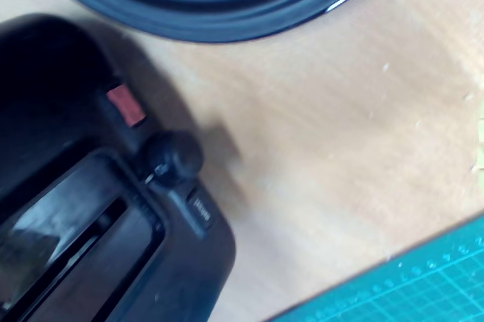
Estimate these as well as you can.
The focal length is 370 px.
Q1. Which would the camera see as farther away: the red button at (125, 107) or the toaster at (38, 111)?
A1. the red button

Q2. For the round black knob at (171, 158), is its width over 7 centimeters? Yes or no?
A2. no

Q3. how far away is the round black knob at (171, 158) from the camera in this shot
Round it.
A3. about 24 centimeters

